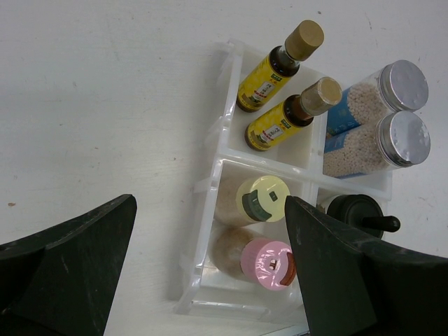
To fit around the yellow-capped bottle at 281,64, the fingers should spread 1.3 inches.
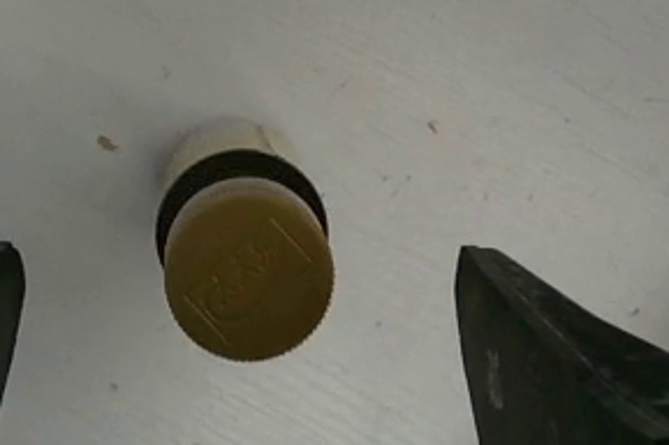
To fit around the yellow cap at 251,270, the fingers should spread 1.0 inches.
